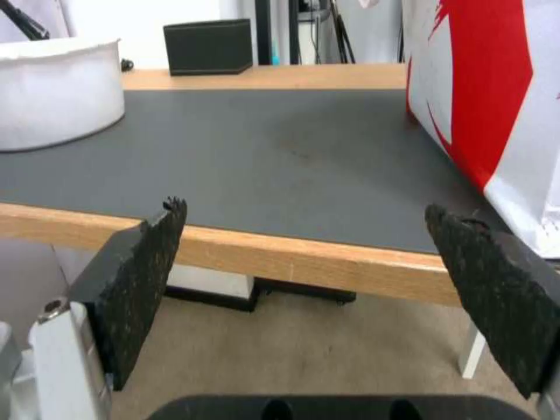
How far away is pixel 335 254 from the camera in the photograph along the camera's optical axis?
0.757 feet

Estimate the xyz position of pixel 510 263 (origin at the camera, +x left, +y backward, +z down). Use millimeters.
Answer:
(-66, -82, 11)

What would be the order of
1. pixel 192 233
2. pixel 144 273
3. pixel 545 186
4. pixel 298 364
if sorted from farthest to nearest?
1. pixel 298 364
2. pixel 192 233
3. pixel 545 186
4. pixel 144 273

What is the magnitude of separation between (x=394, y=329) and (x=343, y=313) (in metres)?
0.201

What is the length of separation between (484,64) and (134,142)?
419 millimetres

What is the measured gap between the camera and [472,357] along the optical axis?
0.935 m

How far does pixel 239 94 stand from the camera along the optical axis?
0.585m

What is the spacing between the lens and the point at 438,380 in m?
0.965

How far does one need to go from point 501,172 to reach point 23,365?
248 mm

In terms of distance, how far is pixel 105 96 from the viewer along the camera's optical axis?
42.4 centimetres

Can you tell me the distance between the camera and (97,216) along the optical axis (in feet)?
0.935

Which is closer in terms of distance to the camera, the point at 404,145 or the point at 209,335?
the point at 404,145

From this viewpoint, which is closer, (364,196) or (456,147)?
(456,147)

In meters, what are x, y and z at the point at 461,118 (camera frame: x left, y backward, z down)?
(-0.136, -0.213, -0.053)

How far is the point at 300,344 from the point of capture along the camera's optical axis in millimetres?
1095

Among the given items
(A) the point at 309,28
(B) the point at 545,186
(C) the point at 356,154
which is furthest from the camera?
(A) the point at 309,28

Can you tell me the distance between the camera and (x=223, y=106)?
525 mm

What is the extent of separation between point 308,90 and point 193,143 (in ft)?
0.893

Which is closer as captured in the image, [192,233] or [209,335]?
[192,233]

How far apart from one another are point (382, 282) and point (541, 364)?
159 millimetres

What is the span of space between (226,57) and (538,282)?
75.7cm

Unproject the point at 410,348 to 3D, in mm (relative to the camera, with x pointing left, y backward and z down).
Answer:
(-484, -1053, 382)

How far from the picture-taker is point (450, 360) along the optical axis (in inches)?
39.87
